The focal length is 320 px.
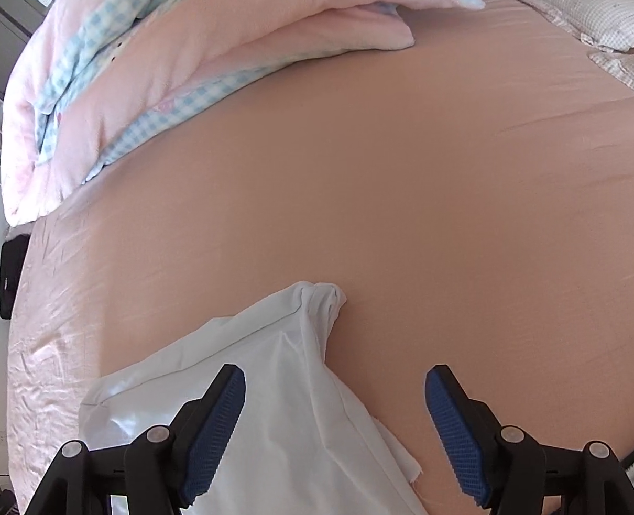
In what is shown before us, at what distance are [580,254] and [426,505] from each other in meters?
0.195

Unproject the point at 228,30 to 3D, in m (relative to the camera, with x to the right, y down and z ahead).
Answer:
(-0.107, -0.265, 0.296)

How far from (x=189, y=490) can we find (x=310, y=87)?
0.410 meters

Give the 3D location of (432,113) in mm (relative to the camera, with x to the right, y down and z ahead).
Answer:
(105, -137, 268)

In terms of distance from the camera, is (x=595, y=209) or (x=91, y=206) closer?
(x=595, y=209)

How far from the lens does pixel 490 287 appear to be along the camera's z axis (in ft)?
0.619

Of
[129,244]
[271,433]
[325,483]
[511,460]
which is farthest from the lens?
[129,244]

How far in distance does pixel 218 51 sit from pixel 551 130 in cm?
37.1

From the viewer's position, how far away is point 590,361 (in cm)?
13.8

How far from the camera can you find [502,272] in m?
0.188

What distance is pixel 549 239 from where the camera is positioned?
180 mm

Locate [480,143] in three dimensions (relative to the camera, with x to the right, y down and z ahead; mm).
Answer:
(134, -98, 233)

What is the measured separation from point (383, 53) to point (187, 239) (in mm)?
325

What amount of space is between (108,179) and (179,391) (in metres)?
0.536

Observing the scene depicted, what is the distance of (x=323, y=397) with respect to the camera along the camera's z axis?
171 mm

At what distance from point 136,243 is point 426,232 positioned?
0.375 m

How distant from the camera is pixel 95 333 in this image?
377 millimetres

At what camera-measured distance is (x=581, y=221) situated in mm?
172

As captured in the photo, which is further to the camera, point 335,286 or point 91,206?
point 91,206

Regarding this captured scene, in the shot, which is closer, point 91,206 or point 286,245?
point 286,245

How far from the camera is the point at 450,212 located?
222 mm

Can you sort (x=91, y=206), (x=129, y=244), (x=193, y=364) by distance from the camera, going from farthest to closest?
1. (x=91, y=206)
2. (x=129, y=244)
3. (x=193, y=364)

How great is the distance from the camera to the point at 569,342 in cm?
15.0
